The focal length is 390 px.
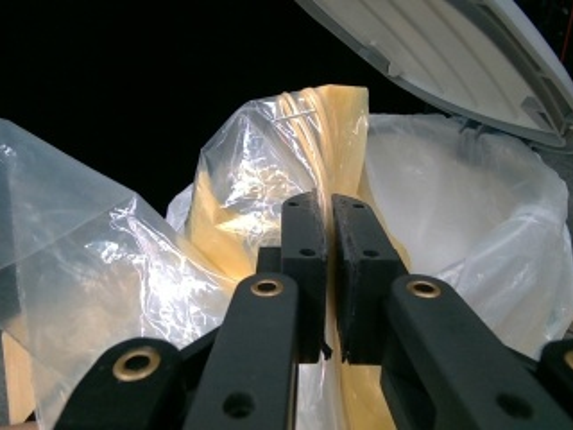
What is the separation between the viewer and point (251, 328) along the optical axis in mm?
62

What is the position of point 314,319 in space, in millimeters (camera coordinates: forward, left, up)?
(81, -6, -22)

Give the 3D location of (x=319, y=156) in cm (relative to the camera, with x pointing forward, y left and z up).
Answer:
(13.5, -1.2, 2.0)

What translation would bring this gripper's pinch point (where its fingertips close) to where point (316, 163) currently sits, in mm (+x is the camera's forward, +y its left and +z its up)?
(23, 0, 24)

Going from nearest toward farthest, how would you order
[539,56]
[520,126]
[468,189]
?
[539,56]
[520,126]
[468,189]

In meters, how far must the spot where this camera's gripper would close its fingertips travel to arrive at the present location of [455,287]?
0.096

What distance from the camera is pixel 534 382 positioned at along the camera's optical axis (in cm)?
5.0

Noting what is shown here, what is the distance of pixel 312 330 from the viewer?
0.268 feet

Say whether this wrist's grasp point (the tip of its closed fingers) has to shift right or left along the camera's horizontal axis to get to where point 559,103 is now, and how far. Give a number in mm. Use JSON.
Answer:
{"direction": "right", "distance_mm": 108}

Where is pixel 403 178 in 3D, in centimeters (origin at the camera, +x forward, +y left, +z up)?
(34.0, -10.3, 3.2)

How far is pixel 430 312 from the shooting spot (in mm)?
65

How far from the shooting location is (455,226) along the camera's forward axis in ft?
0.985

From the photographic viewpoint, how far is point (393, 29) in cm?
24.6

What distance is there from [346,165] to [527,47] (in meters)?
0.077

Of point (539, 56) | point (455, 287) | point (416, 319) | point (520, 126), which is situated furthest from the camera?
point (520, 126)

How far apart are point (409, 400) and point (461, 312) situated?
0.018 m

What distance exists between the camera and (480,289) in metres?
0.177

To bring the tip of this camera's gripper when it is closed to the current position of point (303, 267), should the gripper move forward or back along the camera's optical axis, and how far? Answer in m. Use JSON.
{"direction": "back", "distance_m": 0.033}

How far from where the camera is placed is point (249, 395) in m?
0.049

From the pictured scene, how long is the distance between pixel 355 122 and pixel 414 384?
4.05 inches

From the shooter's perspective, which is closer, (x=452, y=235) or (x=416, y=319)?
(x=416, y=319)

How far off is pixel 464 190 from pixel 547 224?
0.092m

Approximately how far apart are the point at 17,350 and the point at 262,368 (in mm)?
647

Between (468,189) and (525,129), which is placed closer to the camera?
(525,129)

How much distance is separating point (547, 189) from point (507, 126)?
0.166 feet

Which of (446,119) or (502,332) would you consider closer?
(502,332)

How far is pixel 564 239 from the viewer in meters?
0.203
